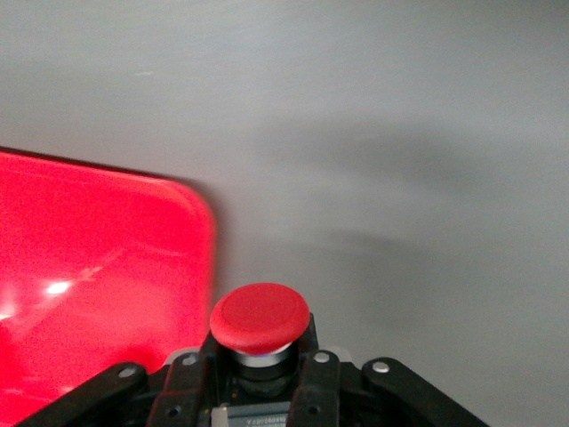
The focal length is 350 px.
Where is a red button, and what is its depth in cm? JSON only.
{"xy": [260, 318], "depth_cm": 12.6}
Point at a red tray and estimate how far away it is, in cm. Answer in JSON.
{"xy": [108, 249], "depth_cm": 30.7}
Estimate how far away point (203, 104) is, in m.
0.249
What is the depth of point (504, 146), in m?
0.238
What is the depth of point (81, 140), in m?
0.269
